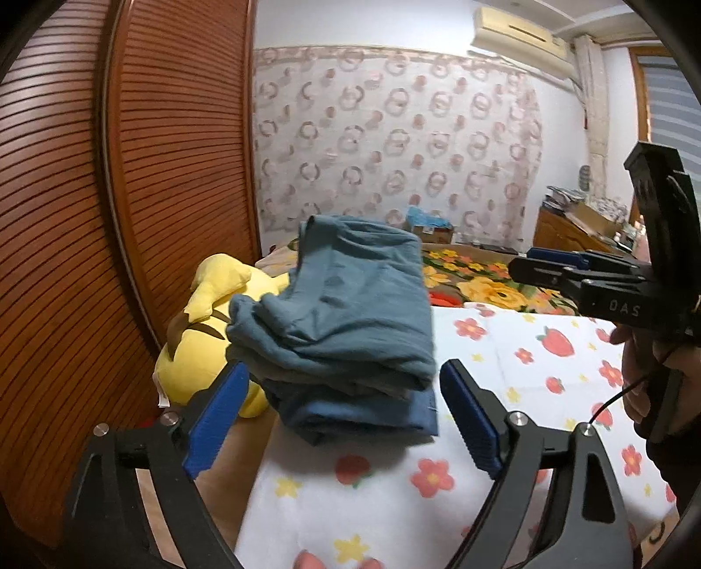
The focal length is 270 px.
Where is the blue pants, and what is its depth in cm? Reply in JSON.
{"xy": [351, 333], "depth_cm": 18.2}
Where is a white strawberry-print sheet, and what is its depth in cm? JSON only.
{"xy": [526, 377], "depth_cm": 30.4}
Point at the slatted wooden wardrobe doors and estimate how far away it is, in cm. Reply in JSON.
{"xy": [132, 197], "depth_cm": 42.9}
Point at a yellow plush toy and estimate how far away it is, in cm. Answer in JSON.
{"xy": [206, 333], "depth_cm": 44.4}
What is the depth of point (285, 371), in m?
0.19
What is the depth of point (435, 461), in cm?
22.0
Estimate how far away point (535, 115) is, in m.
1.35
